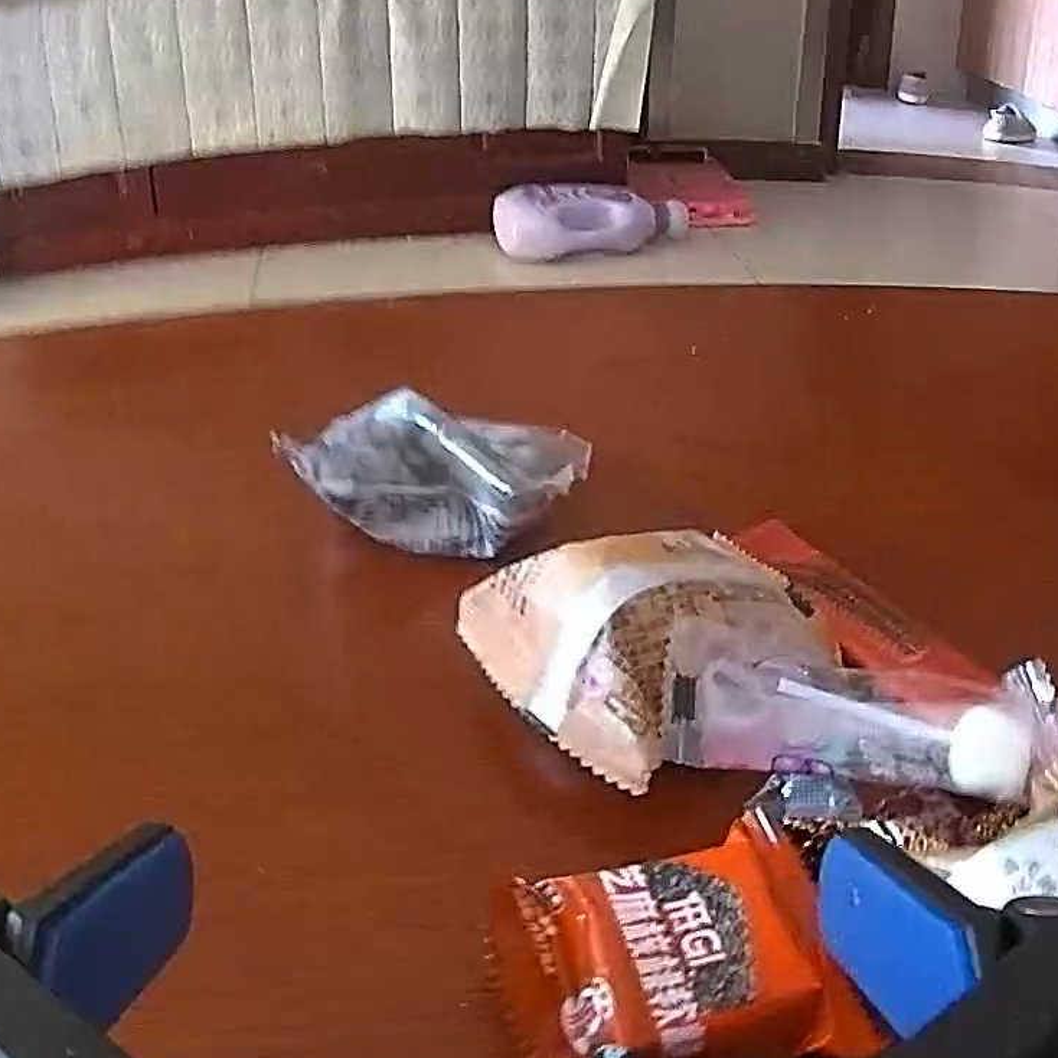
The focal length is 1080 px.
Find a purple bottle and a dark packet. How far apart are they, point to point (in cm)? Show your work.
Purple bottle: pixel (585, 221), depth: about 172.2 cm
Dark packet: pixel (434, 473), depth: about 30.9 cm
Difference in the image plane: about 59.9 cm
Depth difference = 172.2 - 30.9 = 141.3 cm
Distance = sqrt(difference in the image plane^2 + depth difference^2) = sqrt(59.9^2 + 141.3^2) = 153.5 cm
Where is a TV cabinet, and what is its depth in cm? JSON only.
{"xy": [297, 62], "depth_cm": 162.1}
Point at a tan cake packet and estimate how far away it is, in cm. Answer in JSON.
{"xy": [629, 646], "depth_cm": 23.6}
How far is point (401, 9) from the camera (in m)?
1.58
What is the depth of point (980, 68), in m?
3.14
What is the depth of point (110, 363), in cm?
44.0
